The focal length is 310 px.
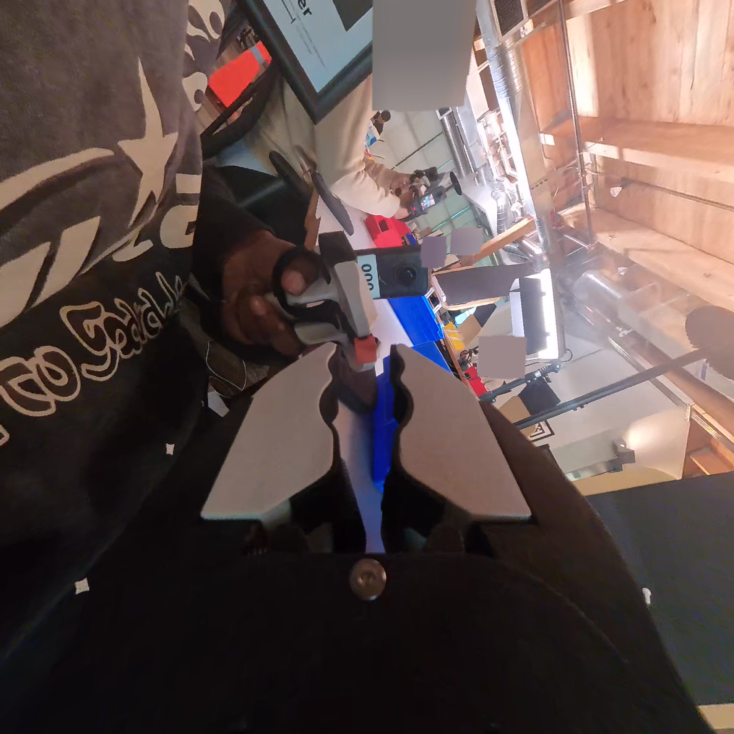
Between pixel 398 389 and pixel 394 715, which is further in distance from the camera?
pixel 398 389

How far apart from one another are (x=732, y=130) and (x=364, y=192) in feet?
11.80

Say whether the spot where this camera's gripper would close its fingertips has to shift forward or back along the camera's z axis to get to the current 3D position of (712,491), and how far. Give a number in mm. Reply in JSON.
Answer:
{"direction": "forward", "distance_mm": 420}

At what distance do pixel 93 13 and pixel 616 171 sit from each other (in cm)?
551.6

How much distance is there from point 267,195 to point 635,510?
1.13m

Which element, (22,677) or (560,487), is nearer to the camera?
(560,487)

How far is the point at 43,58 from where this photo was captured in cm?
7.9

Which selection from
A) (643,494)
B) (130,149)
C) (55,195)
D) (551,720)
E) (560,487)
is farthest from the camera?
(643,494)

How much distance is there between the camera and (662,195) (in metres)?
3.44

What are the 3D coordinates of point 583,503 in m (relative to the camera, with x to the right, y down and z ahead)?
(0.047, 0.029, 0.066)

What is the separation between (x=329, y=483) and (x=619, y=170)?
216.53 inches

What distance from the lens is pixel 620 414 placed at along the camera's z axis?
4.45m

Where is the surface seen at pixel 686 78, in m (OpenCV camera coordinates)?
(2.712, -2.452, 2.618)

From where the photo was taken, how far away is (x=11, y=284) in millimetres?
90

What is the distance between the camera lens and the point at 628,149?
3.06 meters

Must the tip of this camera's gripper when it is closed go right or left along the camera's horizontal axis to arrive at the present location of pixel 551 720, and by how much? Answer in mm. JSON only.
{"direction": "right", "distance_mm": 23}

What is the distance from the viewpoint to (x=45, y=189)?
87mm

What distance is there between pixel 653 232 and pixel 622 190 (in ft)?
2.25

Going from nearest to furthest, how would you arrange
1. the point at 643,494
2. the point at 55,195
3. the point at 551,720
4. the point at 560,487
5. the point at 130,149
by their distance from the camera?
the point at 551,720 → the point at 560,487 → the point at 55,195 → the point at 130,149 → the point at 643,494

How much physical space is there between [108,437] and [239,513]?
12.0 centimetres

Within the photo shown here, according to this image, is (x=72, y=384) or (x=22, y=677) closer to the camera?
(x=22, y=677)

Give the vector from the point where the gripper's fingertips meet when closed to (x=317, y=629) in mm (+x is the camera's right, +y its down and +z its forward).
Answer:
(-7, 46, -100)

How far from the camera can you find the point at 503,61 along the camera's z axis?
3.49 meters

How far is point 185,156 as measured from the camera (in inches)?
7.42

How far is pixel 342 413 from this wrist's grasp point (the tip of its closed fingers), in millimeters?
197

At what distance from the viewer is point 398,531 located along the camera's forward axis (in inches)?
11.46

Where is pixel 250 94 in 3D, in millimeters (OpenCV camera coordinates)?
(-465, -1087, 1231)
